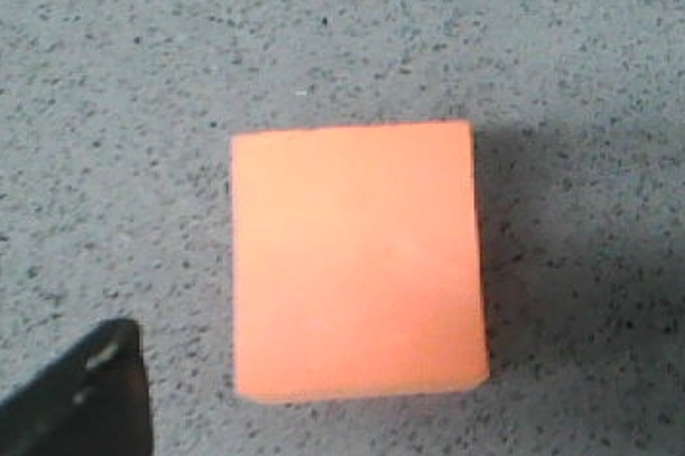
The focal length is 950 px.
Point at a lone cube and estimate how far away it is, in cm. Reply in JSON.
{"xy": [360, 261], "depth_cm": 22.5}
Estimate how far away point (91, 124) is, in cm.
29.6
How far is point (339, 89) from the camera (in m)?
0.304
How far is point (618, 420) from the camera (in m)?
0.274
